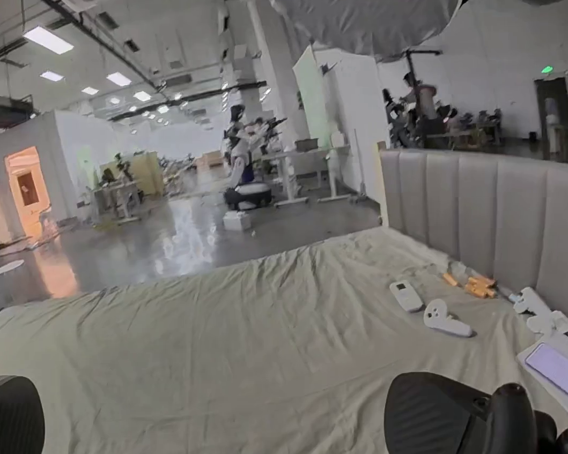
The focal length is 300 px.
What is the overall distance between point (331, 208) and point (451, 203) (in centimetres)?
295.6

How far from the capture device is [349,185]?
438.9 centimetres

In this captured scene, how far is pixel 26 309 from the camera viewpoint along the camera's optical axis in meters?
1.01

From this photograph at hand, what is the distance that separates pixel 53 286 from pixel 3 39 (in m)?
6.07

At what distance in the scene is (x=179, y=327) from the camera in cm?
82.4

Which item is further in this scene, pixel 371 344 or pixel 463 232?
pixel 463 232

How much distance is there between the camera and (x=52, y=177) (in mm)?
5681

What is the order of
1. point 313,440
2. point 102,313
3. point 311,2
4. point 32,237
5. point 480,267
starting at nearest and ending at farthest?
point 313,440 → point 480,267 → point 102,313 → point 311,2 → point 32,237

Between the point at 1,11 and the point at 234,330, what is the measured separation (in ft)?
23.69

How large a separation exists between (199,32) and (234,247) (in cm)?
685.8

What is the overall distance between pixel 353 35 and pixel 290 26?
219.37 inches

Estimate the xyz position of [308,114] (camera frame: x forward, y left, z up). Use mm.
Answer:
(4575, -433, 1730)

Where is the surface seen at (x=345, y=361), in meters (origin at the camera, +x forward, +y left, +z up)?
(0.623, -0.143, -0.287)

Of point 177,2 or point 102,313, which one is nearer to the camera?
point 102,313

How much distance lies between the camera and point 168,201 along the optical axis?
6.60 metres

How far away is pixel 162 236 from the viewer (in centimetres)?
394.6

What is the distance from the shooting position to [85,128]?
637.2cm

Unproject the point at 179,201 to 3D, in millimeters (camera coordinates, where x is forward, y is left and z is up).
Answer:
(6402, 2286, 579)

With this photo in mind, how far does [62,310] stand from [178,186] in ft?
20.74

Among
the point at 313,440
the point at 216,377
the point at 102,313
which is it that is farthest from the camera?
the point at 102,313

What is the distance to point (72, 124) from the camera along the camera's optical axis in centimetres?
596.6

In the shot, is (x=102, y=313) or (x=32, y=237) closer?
(x=102, y=313)

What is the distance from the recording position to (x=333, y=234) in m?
2.87
